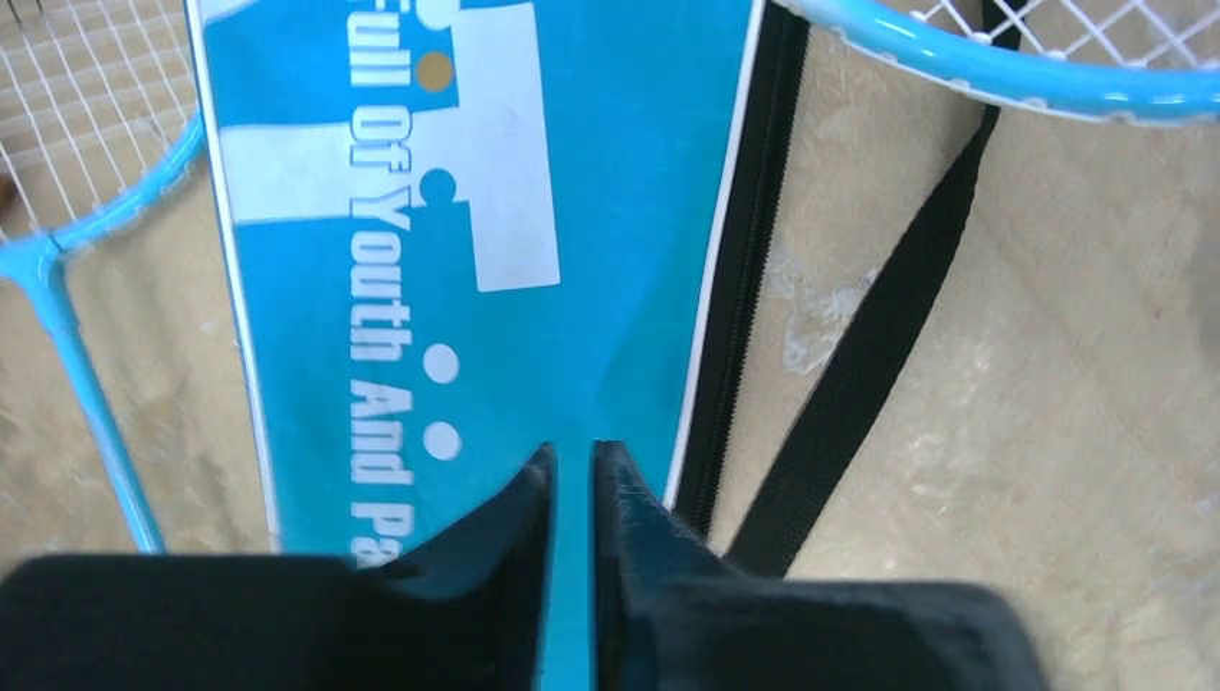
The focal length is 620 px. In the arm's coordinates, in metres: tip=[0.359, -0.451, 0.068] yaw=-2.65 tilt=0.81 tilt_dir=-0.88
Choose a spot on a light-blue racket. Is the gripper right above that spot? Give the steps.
Light-blue racket: pixel (99, 123)
Spot straight below the gripper: (611, 436)
Offset right in the picture ~ -0.185 m
Offset up in the picture ~ 0.102 m
Picture right, in the arm's axes = (cos(yaw), sin(yaw)) = (cos(-2.65), sin(-2.65)) = (-0.882, -0.472)
Picture up, in the arm's axes = (-sin(yaw), cos(yaw)) = (0.472, -0.882)
Move = offset right * picture right + offset up * picture up = -0.185 * (-0.882, -0.472) + 0.102 * (0.472, -0.882) = (0.211, -0.003) m
Goal = tip + move = (0.359, -0.451) + (0.211, -0.003) = (0.570, -0.454) m
Length of the move = sqrt(0.211**2 + (-0.003)**2) = 0.211 m
Lined up (within 0.02 m)? 0.211 >= 0.02, so no
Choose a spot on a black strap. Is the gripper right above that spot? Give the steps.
Black strap: pixel (832, 425)
Spot straight below the gripper: (611, 436)
Offset right in the picture ~ 0.063 m
Offset up in the picture ~ 0.003 m
Picture right, in the arm's axes = (cos(yaw), sin(yaw)) = (cos(-2.65), sin(-2.65)) = (-0.882, -0.472)
Picture up, in the arm's axes = (-sin(yaw), cos(yaw)) = (0.472, -0.882)
Move = offset right * picture right + offset up * picture up = 0.063 * (-0.882, -0.472) + 0.003 * (0.472, -0.882) = (-0.054, -0.032) m
Goal = tip + move = (0.359, -0.451) + (-0.054, -0.032) = (0.305, -0.483) m
Length of the move = sqrt((-0.054)**2 + (-0.032)**2) = 0.063 m
Lined up (within 0.02 m)? 0.063 >= 0.02, so no
